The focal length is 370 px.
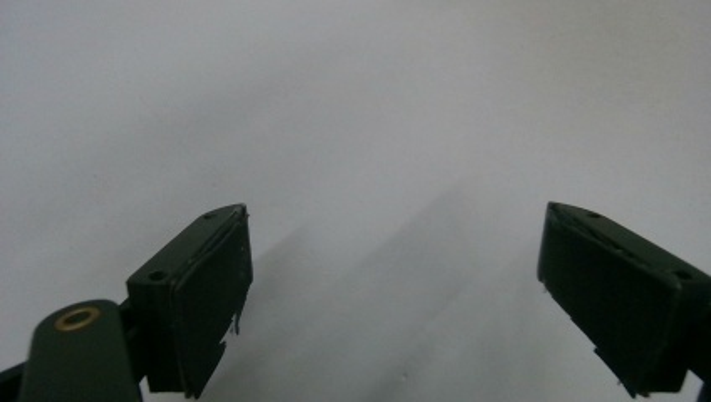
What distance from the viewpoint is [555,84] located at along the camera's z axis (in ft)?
0.537

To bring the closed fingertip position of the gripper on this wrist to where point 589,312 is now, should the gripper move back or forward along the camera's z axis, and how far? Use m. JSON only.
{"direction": "back", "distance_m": 0.035}

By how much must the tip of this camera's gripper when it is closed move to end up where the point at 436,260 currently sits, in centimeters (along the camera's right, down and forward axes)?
(1.8, 1.3, 1.1)

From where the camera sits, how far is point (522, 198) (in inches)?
5.43

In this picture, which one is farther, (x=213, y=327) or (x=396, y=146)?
(x=396, y=146)

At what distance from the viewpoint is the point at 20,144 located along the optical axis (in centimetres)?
12.7

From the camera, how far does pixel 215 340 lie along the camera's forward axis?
0.074 m

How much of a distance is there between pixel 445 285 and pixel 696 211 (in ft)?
0.359

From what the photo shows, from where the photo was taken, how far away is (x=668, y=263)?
6.5cm

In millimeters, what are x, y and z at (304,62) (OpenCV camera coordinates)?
(-22, -59, 155)

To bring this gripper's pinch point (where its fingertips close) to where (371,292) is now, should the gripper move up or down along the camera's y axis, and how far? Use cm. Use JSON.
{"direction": "down", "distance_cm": 2.2}

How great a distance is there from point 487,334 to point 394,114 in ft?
0.289

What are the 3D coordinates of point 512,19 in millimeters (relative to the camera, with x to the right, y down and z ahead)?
(77, -90, 179)

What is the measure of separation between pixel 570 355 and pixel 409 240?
63 mm

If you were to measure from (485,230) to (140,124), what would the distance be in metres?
0.133

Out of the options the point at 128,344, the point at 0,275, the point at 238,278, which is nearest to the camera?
the point at 128,344

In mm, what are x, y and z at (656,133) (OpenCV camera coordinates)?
(131, -30, 157)

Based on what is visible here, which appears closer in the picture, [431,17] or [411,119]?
[411,119]

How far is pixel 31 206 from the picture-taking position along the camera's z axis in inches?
4.67

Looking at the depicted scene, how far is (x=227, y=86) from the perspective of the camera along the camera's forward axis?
14.6cm

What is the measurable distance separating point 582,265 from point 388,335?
0.195ft

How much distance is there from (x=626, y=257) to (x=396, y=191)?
7.6cm

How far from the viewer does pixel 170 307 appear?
0.197ft

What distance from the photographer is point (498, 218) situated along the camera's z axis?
0.133m

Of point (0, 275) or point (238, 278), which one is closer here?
point (238, 278)

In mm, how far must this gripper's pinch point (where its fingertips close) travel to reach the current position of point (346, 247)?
18

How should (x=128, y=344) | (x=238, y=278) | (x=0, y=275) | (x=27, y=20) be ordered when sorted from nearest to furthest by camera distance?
(x=128, y=344), (x=238, y=278), (x=0, y=275), (x=27, y=20)
